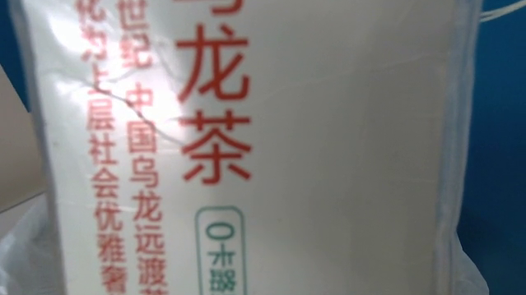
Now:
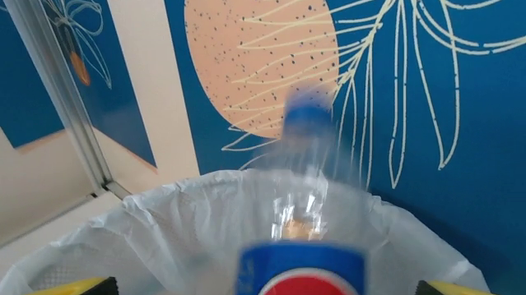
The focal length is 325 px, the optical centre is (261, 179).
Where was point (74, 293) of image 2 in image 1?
on the gripper
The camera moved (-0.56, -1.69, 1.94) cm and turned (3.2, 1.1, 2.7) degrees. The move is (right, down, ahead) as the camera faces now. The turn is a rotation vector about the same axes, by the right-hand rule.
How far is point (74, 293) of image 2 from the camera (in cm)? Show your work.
Same point in image 1: it moves with the camera, so can't triangulate
Estimated depth ~ 7.9 cm
